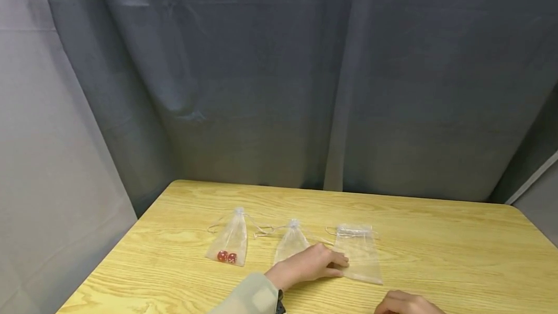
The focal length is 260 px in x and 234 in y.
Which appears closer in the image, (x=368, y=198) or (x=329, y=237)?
(x=329, y=237)

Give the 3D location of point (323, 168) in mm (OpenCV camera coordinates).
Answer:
(135, 39, 771)

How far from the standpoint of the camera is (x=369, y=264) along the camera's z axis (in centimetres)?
52.8

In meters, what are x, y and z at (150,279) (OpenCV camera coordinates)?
(-0.257, 0.273, 0.514)

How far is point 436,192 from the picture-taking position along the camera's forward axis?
72.8 centimetres

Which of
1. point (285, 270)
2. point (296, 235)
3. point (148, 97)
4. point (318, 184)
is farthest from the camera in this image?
point (318, 184)

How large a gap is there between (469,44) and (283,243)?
0.578 meters

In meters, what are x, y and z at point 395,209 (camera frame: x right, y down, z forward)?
(0.310, 0.156, 0.680)

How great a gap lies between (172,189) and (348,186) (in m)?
0.528

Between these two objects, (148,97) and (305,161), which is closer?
(148,97)

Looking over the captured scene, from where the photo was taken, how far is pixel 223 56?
0.539 metres

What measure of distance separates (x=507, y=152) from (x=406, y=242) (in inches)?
14.67

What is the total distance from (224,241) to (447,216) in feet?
1.826

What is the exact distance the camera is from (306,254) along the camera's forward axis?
1.544 feet

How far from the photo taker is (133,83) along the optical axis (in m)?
0.587

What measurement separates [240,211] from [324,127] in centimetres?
31.2

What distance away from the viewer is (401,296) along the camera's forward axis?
389mm

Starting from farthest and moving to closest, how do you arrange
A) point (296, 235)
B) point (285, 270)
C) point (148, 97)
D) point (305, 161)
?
point (305, 161), point (148, 97), point (296, 235), point (285, 270)

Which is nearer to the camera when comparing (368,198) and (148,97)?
(148,97)

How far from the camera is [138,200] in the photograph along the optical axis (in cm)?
70.6

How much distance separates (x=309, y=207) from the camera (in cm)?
70.1

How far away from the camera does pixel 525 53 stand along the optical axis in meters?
0.498

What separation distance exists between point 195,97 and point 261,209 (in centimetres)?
35.7
